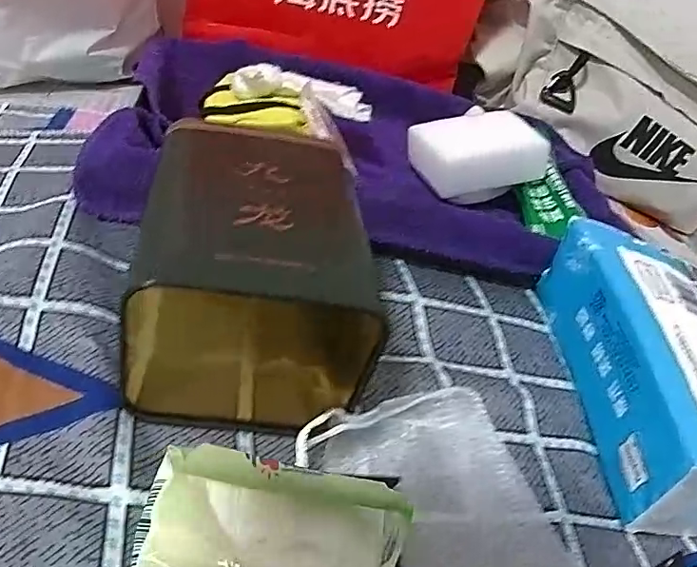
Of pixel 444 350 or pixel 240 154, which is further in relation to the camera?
pixel 444 350

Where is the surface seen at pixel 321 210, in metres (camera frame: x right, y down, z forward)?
(-0.009, -0.026, 0.207)

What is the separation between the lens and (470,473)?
0.21m

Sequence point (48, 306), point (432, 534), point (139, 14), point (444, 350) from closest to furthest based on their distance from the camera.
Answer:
point (432, 534), point (48, 306), point (444, 350), point (139, 14)

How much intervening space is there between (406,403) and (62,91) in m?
0.33

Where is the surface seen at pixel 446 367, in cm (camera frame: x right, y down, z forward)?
(4.4, 3.6, 25.7)

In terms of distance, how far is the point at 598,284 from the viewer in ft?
0.90

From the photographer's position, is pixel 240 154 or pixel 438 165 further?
pixel 438 165

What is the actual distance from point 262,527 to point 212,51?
15.60 inches

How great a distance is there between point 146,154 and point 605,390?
0.777ft

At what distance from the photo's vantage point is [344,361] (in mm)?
183

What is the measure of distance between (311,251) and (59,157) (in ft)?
0.66

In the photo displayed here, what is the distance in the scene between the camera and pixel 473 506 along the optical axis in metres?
0.20

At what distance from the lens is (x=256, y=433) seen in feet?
0.65

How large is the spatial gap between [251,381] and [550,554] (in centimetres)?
13.0

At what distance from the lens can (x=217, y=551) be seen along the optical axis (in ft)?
0.30

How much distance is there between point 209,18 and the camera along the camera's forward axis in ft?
1.40

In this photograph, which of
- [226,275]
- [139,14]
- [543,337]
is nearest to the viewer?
[226,275]

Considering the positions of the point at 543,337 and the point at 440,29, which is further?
the point at 440,29

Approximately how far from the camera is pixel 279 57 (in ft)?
1.42

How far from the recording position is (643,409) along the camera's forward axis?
22.6cm

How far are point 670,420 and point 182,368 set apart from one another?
18.8 centimetres

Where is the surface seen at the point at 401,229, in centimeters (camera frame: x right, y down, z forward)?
(2.7, -2.8, 29.8)
